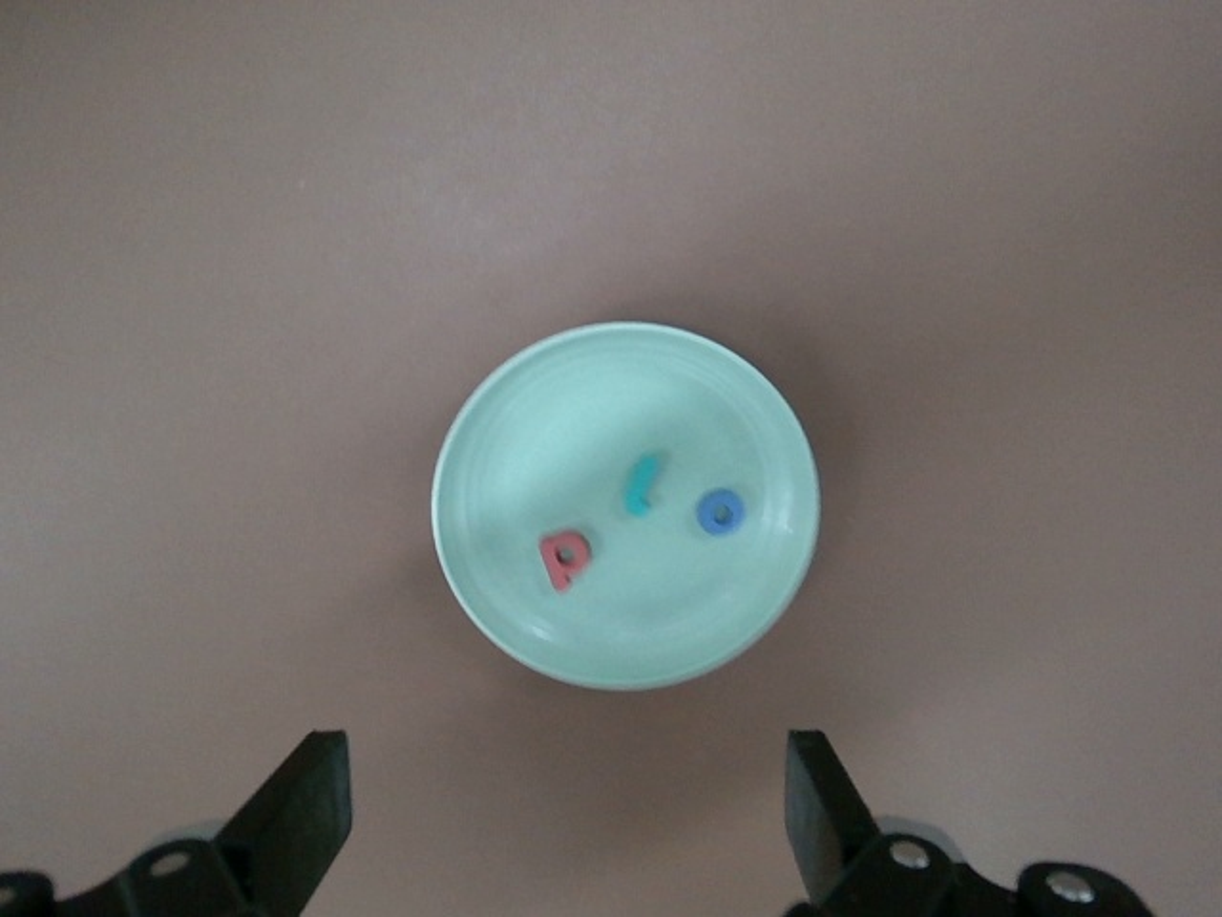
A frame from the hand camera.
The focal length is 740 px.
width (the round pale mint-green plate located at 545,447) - 0.195 meters
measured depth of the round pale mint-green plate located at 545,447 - 0.385 meters
